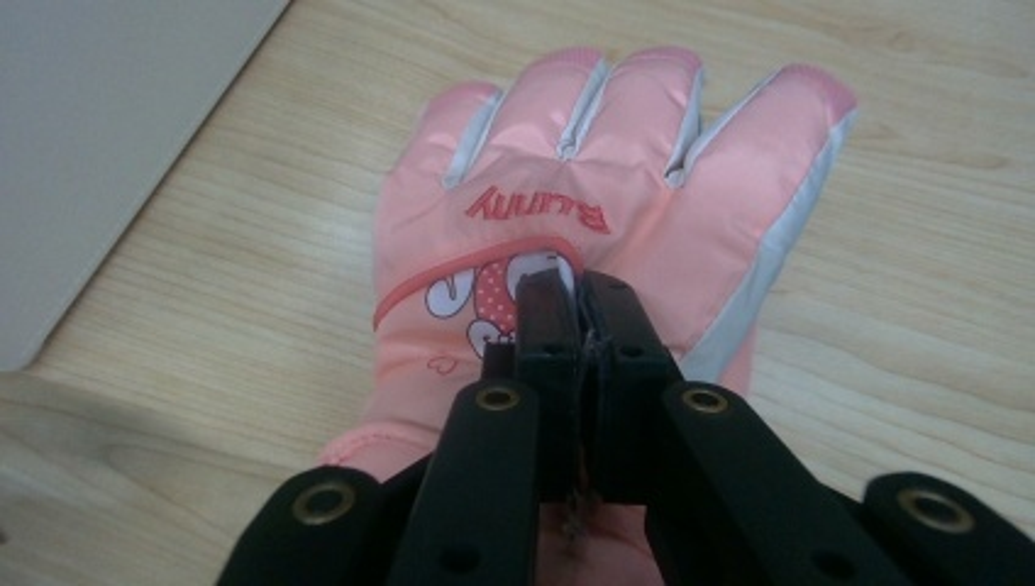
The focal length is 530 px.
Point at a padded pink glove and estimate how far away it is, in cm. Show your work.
Pixel: (565, 174)
Endpoints: (375, 223), (757, 308)
Size in pixels = sqrt((757 - 375)^2 + (308 - 223)^2) = 391 px
Actual size ≈ 10.0 cm
Depth = focal length * actual size / size in pixels = 530 * 10.0 / 391 = 13.6 cm
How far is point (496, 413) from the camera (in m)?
0.070
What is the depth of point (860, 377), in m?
0.190
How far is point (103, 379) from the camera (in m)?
0.178
